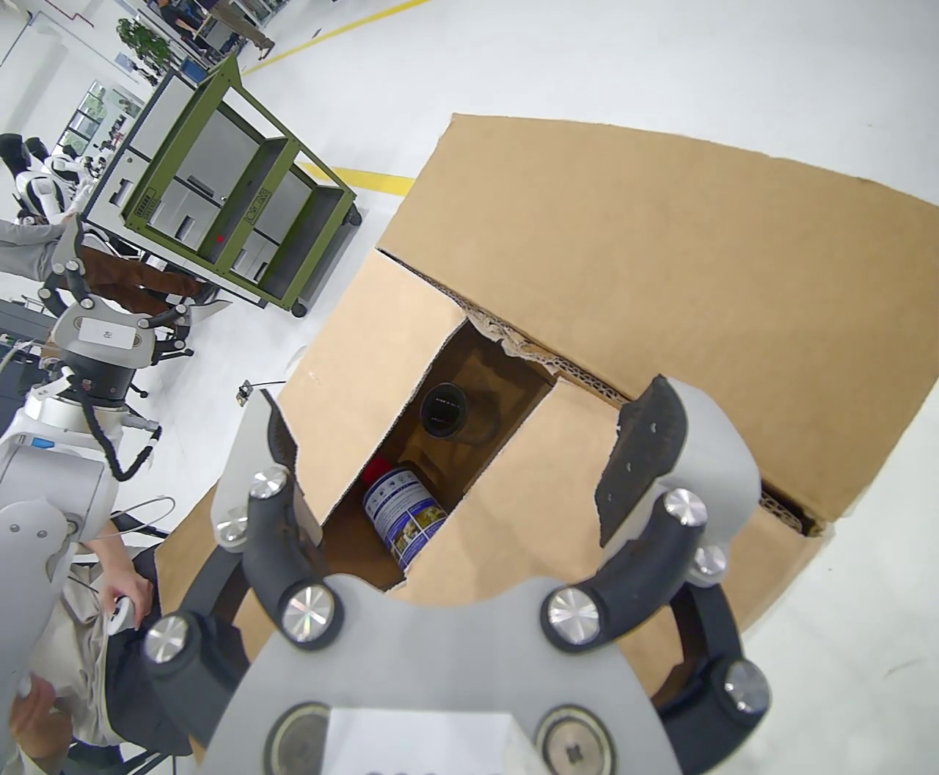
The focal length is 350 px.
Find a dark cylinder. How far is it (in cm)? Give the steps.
Pixel: (444, 412)
Endpoints: (421, 405), (498, 423)
Size in pixels = sqrt((498 - 421)**2 + (423 - 405)**2) = 79 px
Real size ~ 8.1 cm
Depth = focal length * real size / size in pixels = 350 * 8.1 / 79 = 35.9 cm
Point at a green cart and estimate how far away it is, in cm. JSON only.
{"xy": [221, 198], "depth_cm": 151.0}
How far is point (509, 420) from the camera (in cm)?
34.9
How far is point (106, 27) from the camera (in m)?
3.723
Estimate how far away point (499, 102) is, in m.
1.465
